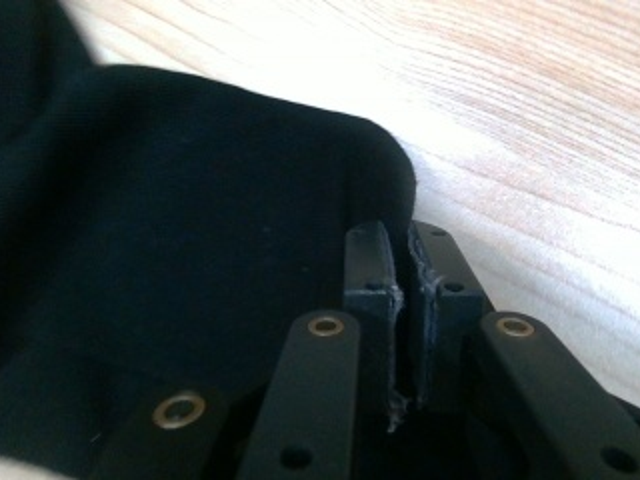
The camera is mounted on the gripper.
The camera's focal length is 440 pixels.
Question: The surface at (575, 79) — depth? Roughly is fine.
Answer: 12 centimetres from the camera.

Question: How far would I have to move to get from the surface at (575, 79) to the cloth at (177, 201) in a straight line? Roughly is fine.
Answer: 12 centimetres or so.

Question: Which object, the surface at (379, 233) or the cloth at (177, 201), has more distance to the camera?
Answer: The farther one is the cloth at (177, 201).

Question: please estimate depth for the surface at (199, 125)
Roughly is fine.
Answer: 12 centimetres, roughly.

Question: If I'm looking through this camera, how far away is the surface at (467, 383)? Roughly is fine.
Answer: 8 centimetres from the camera.

